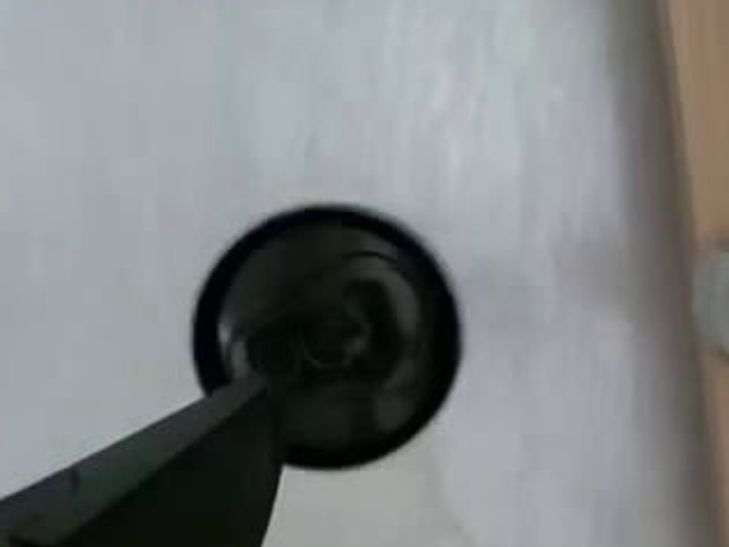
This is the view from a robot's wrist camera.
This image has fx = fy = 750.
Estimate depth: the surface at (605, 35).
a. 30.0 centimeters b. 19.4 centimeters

a

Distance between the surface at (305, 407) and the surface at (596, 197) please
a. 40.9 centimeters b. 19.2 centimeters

b

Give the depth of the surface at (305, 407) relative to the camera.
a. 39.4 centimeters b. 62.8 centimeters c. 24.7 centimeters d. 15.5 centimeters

d

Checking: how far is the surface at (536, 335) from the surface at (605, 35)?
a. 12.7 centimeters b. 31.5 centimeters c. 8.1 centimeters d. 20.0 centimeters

a

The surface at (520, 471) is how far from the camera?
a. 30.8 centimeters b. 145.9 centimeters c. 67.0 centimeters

a

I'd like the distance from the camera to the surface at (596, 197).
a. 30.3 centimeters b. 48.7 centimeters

a

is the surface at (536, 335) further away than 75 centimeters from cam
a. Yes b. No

b

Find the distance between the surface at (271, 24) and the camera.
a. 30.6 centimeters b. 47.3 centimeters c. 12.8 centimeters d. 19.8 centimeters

a

